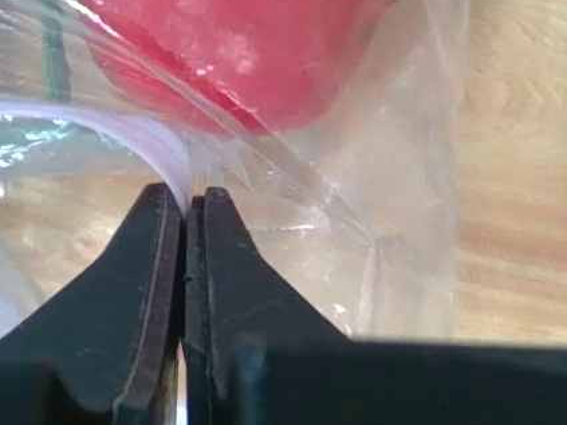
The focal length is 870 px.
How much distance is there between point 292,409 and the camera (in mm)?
34

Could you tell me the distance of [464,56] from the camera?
26.6 centimetres

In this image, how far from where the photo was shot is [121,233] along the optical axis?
11.8 cm

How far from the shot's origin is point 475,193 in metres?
0.28

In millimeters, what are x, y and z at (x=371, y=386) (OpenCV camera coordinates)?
(3, 7, 35)

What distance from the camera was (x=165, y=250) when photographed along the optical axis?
0.366 ft

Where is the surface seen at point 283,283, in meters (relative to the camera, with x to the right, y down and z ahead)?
(0.000, 0.008, 0.102)

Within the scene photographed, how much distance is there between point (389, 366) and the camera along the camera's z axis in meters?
0.04

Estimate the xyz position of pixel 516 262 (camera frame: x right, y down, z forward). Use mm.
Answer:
(71, 14, 283)

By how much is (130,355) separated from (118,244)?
0.04 metres

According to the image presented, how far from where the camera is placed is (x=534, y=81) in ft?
0.87

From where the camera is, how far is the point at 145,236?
0.12 metres

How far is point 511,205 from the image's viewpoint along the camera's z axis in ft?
0.91
